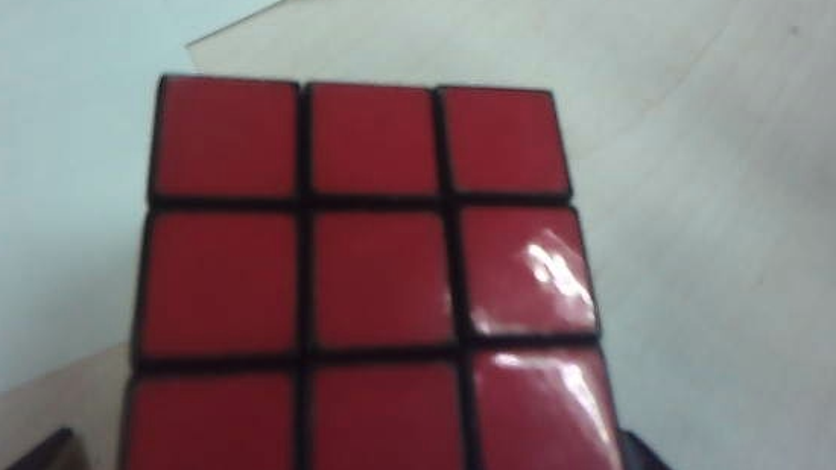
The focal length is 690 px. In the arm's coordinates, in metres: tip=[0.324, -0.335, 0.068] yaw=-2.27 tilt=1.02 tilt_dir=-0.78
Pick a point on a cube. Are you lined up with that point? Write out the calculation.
Cube: at (370, 298)
Going straight down, the gripper lands at: (343, 437)
Offset right in the image: about 0.001 m
Offset up in the image: about 0.013 m
Image right, in the arm's axes = (cos(yaw), sin(yaw)) = (cos(-2.27), sin(-2.27)) = (-0.644, -0.765)
Image up, in the arm's axes = (-sin(yaw), cos(yaw)) = (0.765, -0.644)
Move = offset right * image right + offset up * image up = 0.001 * (-0.644, -0.765) + 0.013 * (0.765, -0.644) = (0.009, -0.009) m
New position = tip + move = (0.324, -0.335) + (0.009, -0.009) = (0.333, -0.344) m
Distance to move = sqrt(0.009^2 + (-0.009)^2) = 0.013 m
Lined up (within 0.02 m)? 0.013 < 0.02, so yes
